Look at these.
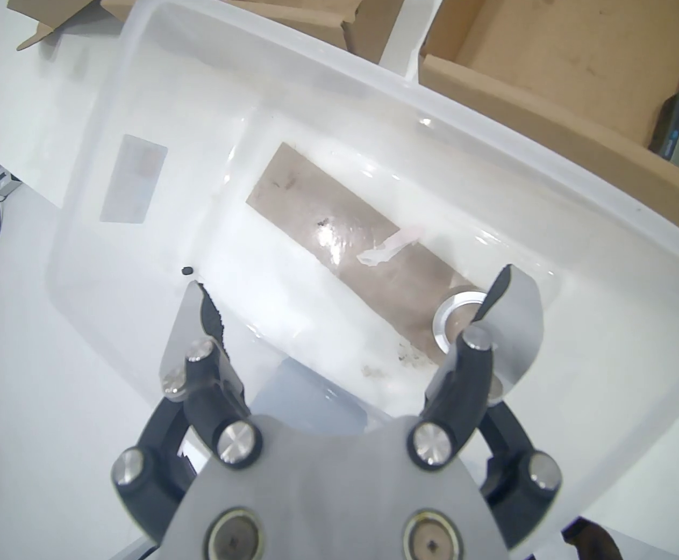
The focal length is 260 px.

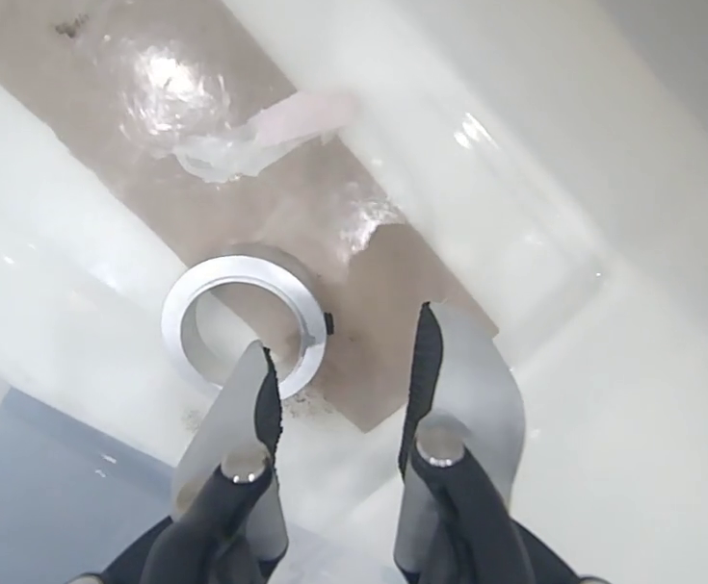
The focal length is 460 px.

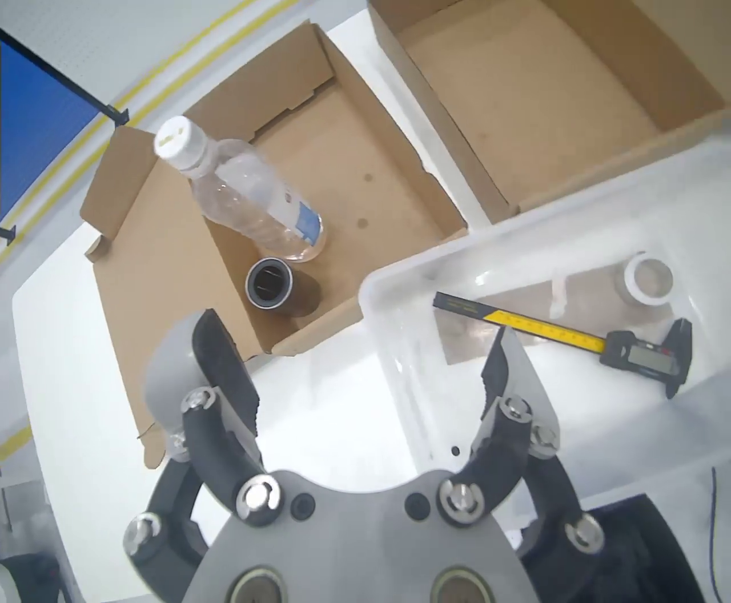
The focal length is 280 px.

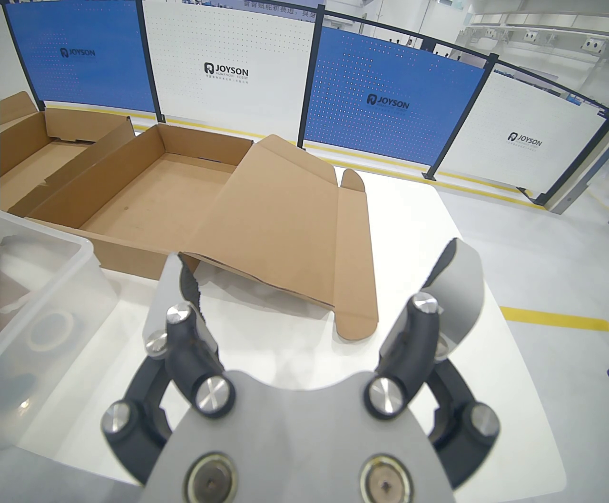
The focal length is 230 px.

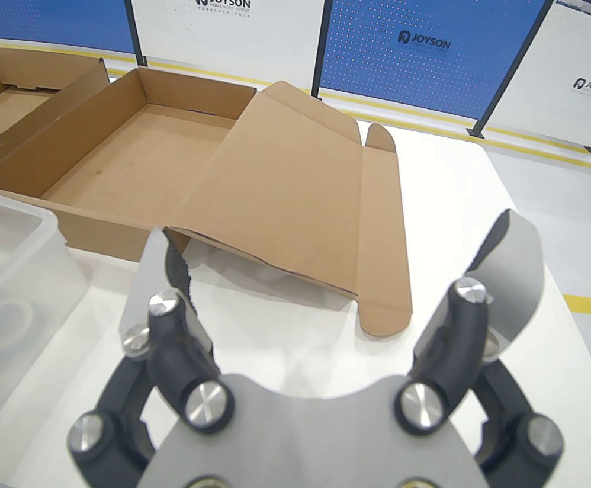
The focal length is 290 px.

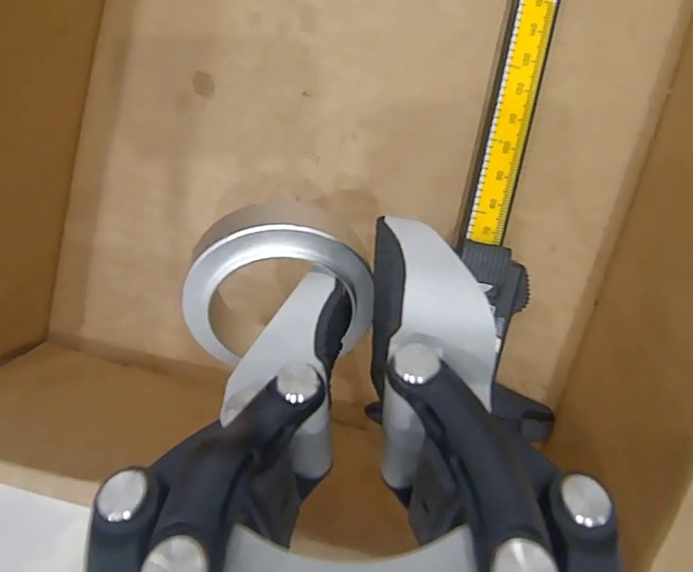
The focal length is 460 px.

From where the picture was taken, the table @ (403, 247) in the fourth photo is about 416 mm away.
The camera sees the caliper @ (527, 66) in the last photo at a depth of 149 mm.
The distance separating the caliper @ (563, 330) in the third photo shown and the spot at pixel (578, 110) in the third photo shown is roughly 238 mm.
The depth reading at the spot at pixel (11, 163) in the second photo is 132 mm.
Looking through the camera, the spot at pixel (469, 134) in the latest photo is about 159 mm away.
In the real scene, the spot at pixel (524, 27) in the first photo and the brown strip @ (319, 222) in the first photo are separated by 192 mm, point to point.
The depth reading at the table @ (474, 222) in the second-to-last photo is 405 mm.
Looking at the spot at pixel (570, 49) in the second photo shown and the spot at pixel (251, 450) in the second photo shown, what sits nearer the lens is the spot at pixel (251, 450) in the second photo shown.
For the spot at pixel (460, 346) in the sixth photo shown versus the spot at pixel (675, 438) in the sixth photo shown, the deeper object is the spot at pixel (675, 438) in the sixth photo shown.
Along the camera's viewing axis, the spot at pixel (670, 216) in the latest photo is 143 mm out.
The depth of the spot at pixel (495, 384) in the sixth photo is 177 mm.
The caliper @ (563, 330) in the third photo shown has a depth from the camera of 249 mm.
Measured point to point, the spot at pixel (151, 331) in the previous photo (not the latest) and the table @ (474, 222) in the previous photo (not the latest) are 452 mm apart.
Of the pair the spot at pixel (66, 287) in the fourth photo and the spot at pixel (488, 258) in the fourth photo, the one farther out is the spot at pixel (488, 258) in the fourth photo.
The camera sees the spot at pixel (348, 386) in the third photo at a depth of 303 mm.
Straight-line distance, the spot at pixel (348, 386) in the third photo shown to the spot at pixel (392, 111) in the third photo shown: 334 mm.
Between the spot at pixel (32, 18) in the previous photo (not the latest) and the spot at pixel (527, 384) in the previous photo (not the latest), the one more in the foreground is the spot at pixel (527, 384) in the previous photo (not the latest).
